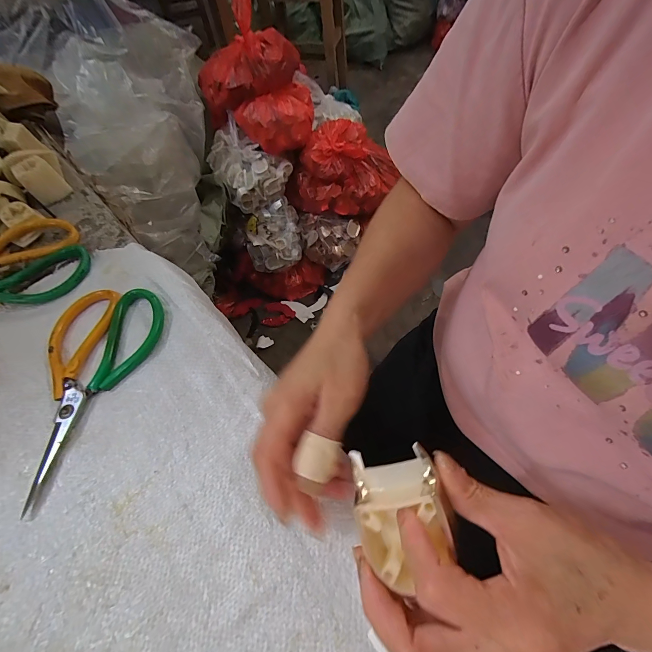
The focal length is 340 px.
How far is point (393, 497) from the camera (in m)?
0.170
